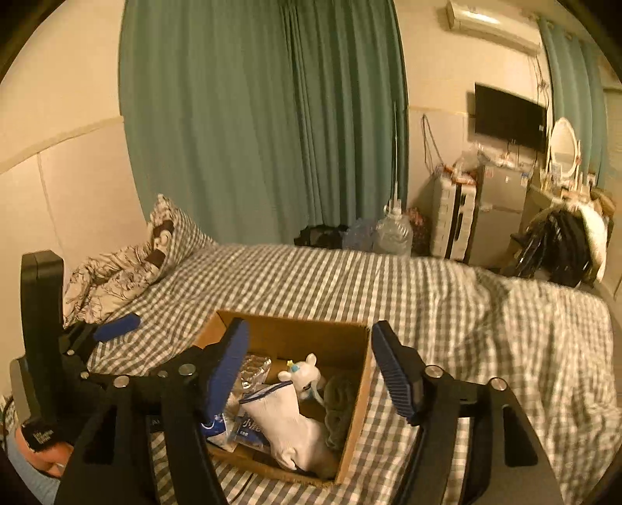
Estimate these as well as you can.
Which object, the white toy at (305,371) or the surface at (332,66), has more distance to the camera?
surface at (332,66)
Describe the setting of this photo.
It is a bedroom with a bed in the foreground and furniture and appliances along the far wall.
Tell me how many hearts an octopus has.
An octopus has three hearts.
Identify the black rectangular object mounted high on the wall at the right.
It is a flat-screen television.
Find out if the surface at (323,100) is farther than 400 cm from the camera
no
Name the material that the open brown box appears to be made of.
Cardboard
